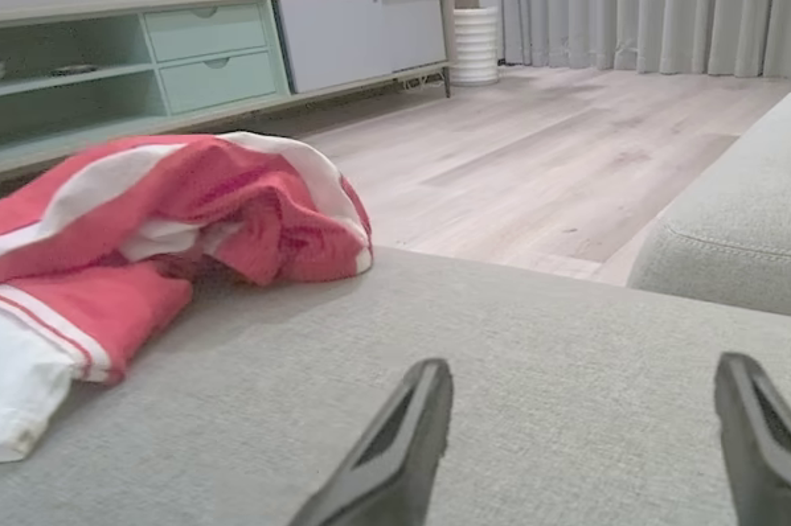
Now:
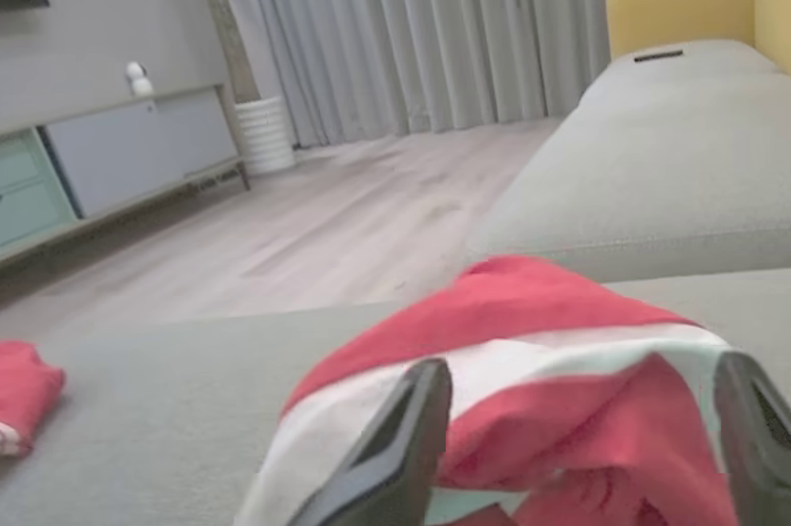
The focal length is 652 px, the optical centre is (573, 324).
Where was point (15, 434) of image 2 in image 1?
[105, 358]
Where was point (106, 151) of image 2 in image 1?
[328, 33]
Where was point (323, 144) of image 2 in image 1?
[526, 64]
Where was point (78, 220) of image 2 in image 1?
[291, 94]
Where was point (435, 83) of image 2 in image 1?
[652, 21]
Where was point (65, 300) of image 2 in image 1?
hidden
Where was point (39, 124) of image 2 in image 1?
out of view
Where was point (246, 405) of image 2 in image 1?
[370, 398]
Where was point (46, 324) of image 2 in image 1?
hidden
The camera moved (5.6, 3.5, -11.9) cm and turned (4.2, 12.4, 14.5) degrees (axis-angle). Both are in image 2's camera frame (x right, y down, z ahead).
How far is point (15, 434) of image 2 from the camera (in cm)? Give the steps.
Same point in image 1: (105, 358)
Lens distortion: too large to triangulate
Depth ≈ 36.3 cm
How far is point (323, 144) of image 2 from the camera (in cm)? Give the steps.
Same point in image 1: (526, 64)
Lens distortion: small
Corrected for the turn = (526, 64) rotated by (-4.2, -12.4, -14.5) degrees = (324, 144)
Shift in x = 324 − 323 = 1 px, too small to triangulate
Depth ≈ 416.1 cm
